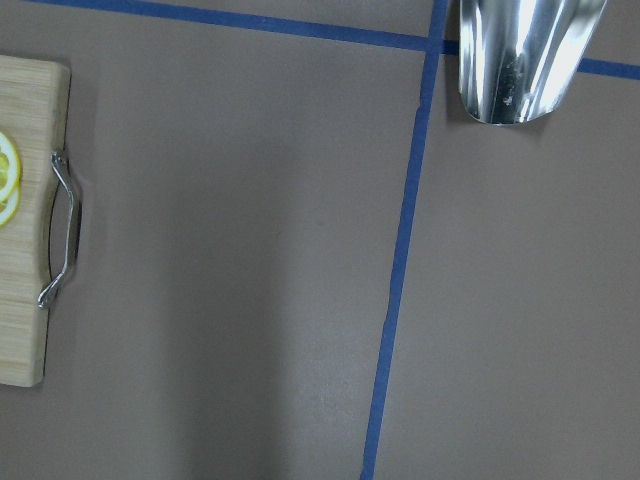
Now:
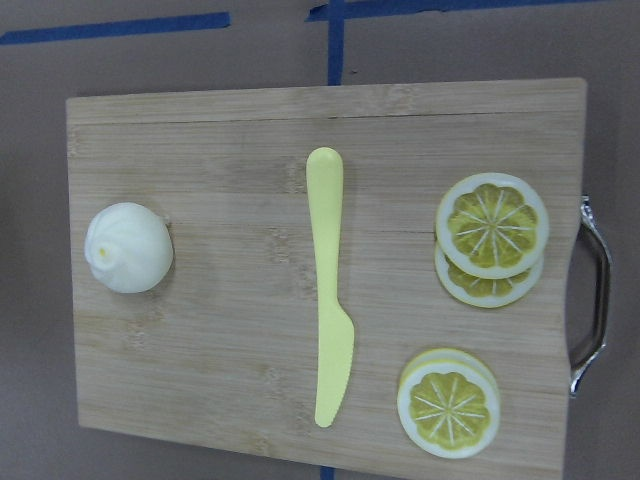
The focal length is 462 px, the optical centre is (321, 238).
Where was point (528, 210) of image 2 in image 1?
[4, 156]
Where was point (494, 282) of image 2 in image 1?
out of view
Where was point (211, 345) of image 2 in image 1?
out of view
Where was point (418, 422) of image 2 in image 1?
out of view
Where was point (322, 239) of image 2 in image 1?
out of view
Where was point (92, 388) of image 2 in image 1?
out of view
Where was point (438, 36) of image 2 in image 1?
out of view
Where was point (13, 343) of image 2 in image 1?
out of view
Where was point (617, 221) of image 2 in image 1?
[90, 176]
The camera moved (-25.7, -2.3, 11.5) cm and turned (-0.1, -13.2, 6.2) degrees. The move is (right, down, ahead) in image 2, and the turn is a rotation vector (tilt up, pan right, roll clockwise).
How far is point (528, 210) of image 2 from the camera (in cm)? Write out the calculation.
Match in image 1: (4, 156)
Lens distortion: small
Without the rotation = (4, 156) rotated by (0.1, 13.2, -6.2) degrees = (135, 190)
Disparity in x = 135 − 528 = -393 px
Pixels from centre = 135 − 321 = -186 px
Depth = (focal length × move right − pixels from centre × move ahead) / disparity = (462 × (-25.7) − (-186) × 11.5) / (-393) = (-11873.4 − (-2139)) / (-393) = -9734.4 / (-393) = 24.8 cm
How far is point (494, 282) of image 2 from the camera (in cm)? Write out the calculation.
Match in image 1: out of view, so can't triangulate
Depth ≈ 25.7 cm
